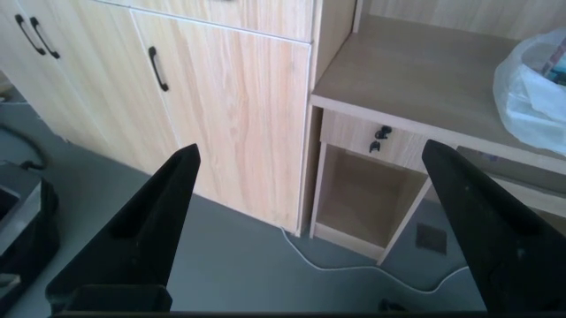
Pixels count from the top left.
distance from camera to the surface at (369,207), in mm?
964 mm

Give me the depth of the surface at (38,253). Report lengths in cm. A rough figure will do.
89 cm

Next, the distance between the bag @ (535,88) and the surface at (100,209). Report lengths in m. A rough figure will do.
1.23 m

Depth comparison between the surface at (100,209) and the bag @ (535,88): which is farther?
The surface at (100,209)

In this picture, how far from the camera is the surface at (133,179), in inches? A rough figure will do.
44 in

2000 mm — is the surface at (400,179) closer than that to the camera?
Yes

